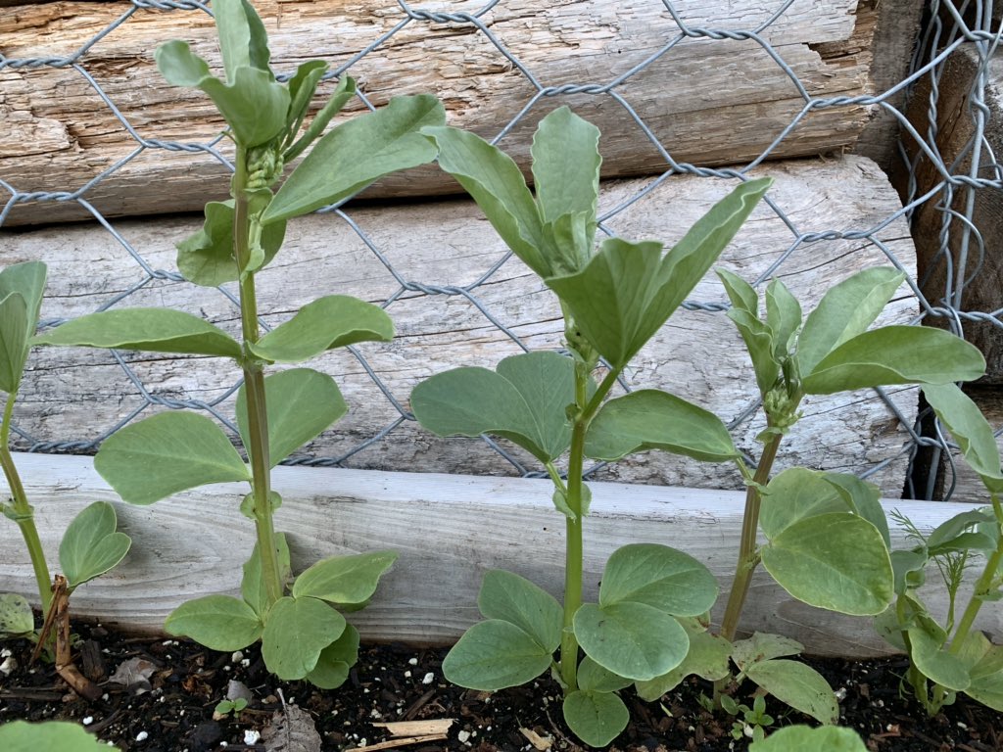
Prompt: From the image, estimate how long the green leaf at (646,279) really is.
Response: approximately 71 mm

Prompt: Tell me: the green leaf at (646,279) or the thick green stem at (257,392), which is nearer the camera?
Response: the green leaf

